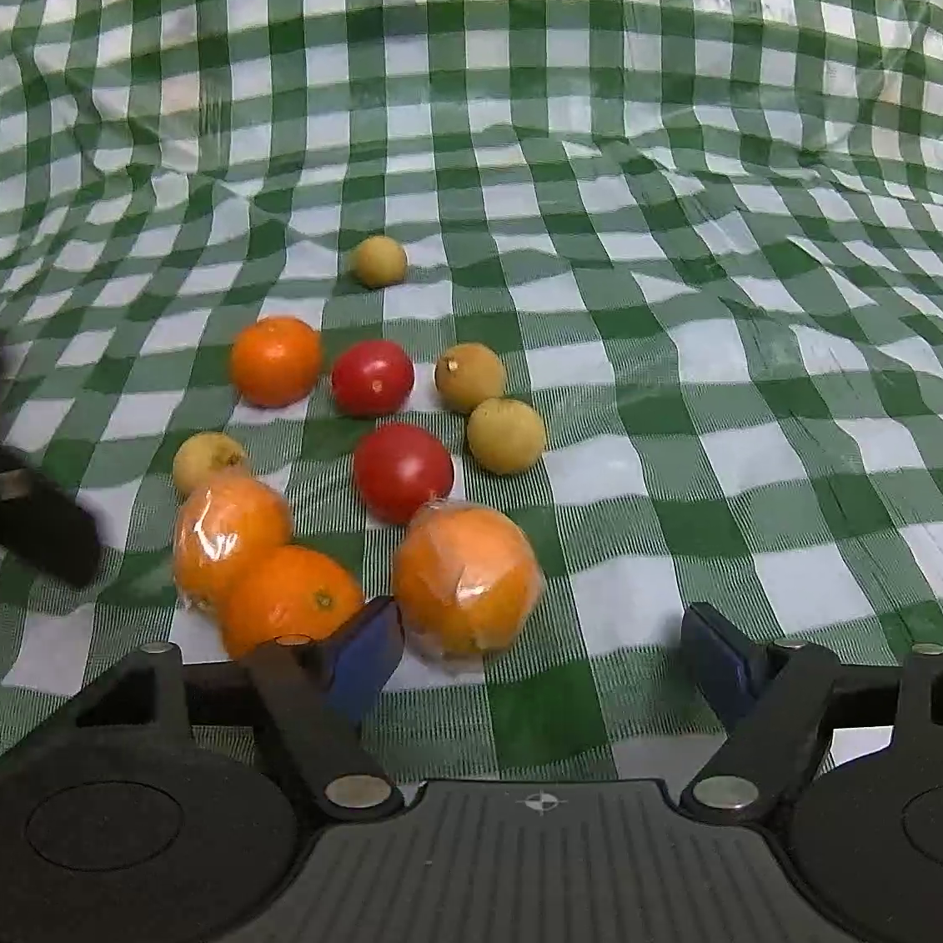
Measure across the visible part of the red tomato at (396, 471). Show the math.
True span: about 2.9 cm
Endpoints: (361, 495), (440, 443)
Span in pixels = sqrt((440 - 361)^2 + (495 - 443)^2) = 95 px
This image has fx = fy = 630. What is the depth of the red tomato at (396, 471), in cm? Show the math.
Depth = focal length * true span / span in pixels = 630 * 2.9 / 95 = 19.2 cm
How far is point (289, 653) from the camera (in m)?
0.090
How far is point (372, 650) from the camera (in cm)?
11.2
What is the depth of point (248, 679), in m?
0.082
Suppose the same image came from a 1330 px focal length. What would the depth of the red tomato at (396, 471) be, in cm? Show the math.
Depth = focal length * true span / span in pixels = 1330 * 2.9 / 95 = 40.6 cm
